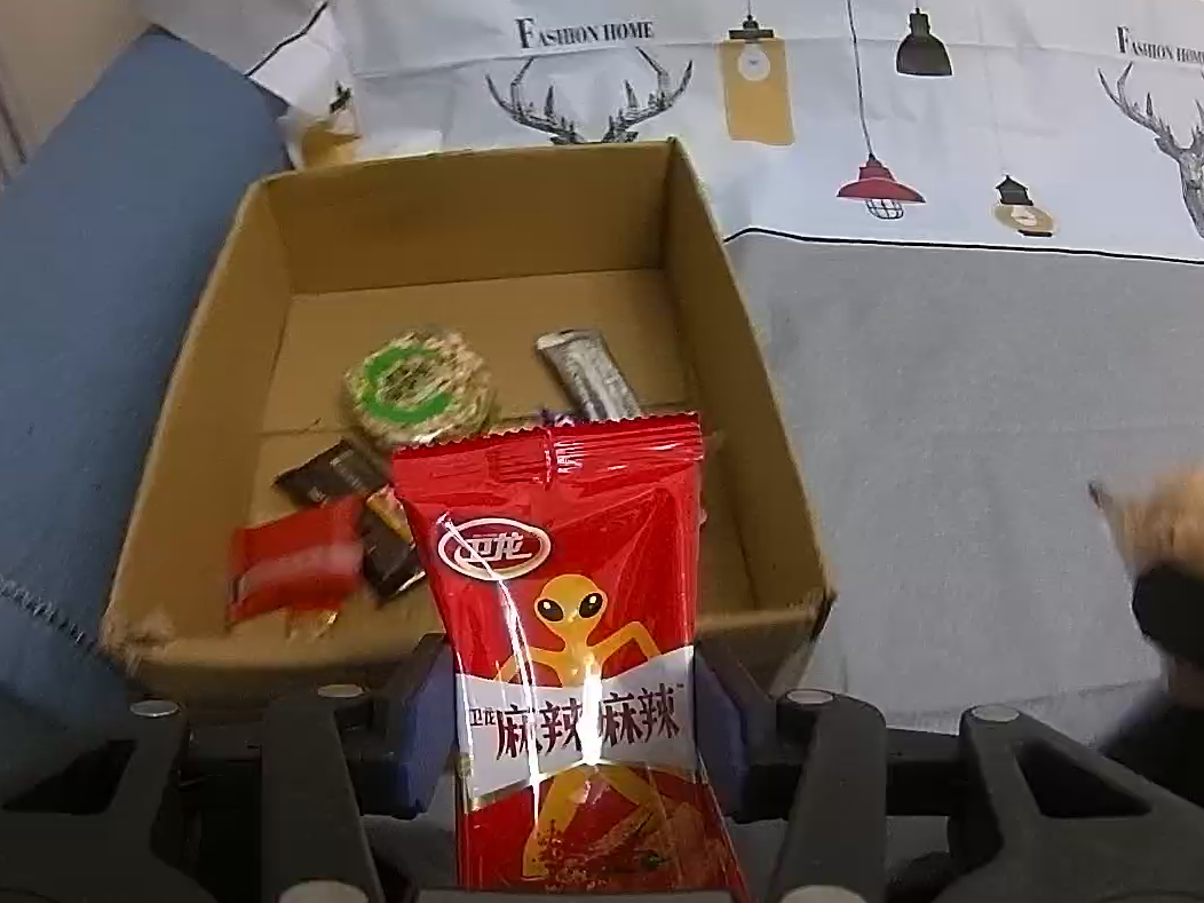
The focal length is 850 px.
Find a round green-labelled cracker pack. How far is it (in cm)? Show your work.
Position in the image: (419, 396)
Edges: (349, 401), (489, 373)
Size in pixels = sqrt((489 - 349)^2 + (401 - 373)^2) = 143 px
Actual size ≈ 8.1 cm
Distance = focal length * actual size / size in pixels = 850 * 8.1 / 143 = 48.1 cm
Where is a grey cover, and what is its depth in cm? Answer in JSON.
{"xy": [1060, 396], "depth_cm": 52.3}
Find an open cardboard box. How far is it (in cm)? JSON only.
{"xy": [775, 418], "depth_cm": 35.6}
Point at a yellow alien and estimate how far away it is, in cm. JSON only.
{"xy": [573, 601], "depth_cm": 14.7}
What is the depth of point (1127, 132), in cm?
66.8
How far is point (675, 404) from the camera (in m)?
0.49
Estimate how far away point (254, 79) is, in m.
0.61
